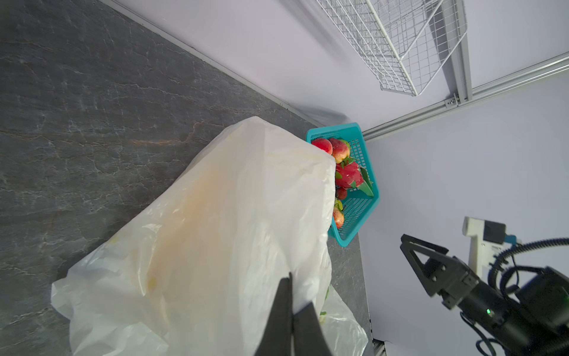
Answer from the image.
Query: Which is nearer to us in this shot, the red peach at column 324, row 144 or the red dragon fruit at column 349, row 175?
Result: red peach
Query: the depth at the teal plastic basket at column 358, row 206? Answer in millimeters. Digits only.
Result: 634
